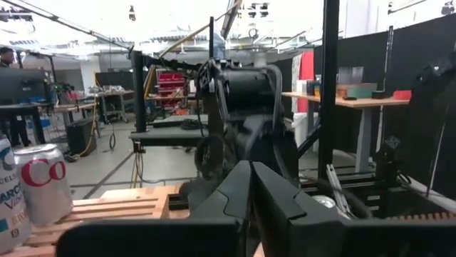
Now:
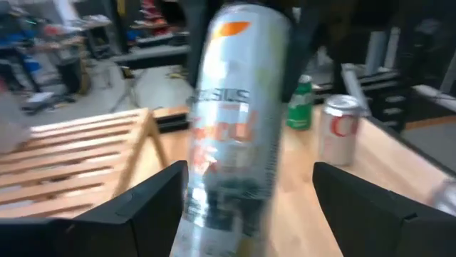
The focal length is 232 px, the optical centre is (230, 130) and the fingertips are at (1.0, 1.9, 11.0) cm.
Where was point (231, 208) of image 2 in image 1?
out of view
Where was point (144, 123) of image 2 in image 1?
[163, 207]
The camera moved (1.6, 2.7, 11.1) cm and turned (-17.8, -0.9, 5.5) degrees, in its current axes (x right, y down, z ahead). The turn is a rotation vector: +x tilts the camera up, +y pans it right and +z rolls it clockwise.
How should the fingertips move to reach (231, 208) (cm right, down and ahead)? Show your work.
Match in image 1: out of view, so can't triangulate
Depth by eye ≈ 11.6 cm
Right of the camera = (x − centre x) × depth / focal length = (231 − 230) × 11.6 / 232 = 0.0 cm
Down from the camera = (y − centre y) × depth / focal length = (208 − 130) × 11.6 / 232 = 3.9 cm
From the fingertips = (right, down, depth) − fingertips = (0.0, 3.9, 11.6) − (1.0, 1.9, 11.0) = (-1.0, 2.0, 0.6) cm
Would the fingertips close on that exact spot? no
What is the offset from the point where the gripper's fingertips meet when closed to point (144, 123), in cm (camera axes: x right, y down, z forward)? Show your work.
Match in image 1: (163, 207)
Lens distortion: small
With the camera's turn undone = (163, 207) rotated by (17.8, 0.9, -5.5) degrees = (174, 138)
Shift in x = 174 − 144 = 30 px
Pixels from centre = 174 − 230 = -56 px
Depth = (focal length × move right − pixels from centre × move ahead) / shift = (232 × 1.6 − (-56) × 11.1) / 30 = (371.2 − (-621.6)) / 30 = 992.8 / 30 = 33.1 cm
Right of the camera = (x − centre x) × depth / focal length = (144 − 230) × 33.1 / 232 = -12.3 cm
Down from the camera = (y − centre y) × depth / focal length = (123 − 130) × 33.1 / 232 = -1.0 cm
From the fingertips = (right, down, depth) − fingertips = (-12.3, -1.0, 33.1) − (1.0, 1.9, 11.0) = (-13.3, -2.9, 22.1) cm
Would the fingertips close on that exact spot? no
